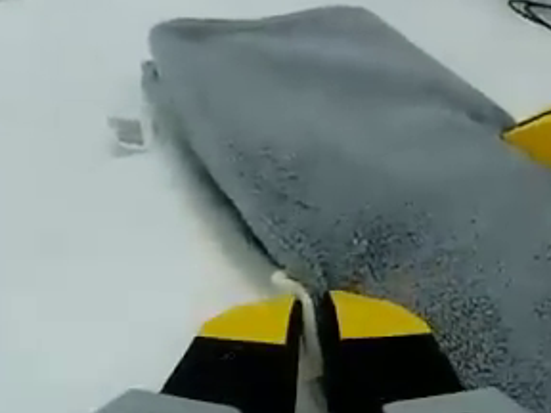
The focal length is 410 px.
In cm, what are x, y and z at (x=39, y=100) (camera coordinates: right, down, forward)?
(-13.5, -5.1, 19.5)

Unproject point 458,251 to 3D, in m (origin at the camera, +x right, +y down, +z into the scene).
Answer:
(0.063, 0.018, 0.133)

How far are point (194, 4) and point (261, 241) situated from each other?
24.9 cm

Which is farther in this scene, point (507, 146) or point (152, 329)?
point (507, 146)

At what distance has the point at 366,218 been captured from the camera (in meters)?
0.139

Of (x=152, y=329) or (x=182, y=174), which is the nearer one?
(x=152, y=329)

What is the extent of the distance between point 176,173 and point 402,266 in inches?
3.97

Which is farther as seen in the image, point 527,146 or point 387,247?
point 527,146

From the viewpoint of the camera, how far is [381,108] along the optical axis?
7.28 inches

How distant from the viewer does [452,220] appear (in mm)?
142

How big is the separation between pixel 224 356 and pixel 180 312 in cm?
4.9

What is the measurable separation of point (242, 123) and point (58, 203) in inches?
3.40

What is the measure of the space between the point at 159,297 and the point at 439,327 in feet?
0.298

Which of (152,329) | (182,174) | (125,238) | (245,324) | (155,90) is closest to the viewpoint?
(245,324)

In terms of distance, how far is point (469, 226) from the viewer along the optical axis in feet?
0.463

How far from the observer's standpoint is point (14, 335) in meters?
0.112

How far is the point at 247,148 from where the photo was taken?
159 mm

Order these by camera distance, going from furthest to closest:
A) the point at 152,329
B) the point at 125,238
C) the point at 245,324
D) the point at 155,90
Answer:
the point at 155,90 → the point at 125,238 → the point at 152,329 → the point at 245,324

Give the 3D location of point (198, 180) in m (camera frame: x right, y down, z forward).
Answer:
(-0.033, -0.010, 0.171)

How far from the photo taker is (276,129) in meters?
0.166

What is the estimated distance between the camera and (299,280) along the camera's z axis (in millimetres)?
130

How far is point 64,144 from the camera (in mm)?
176

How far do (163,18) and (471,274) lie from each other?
0.279 m
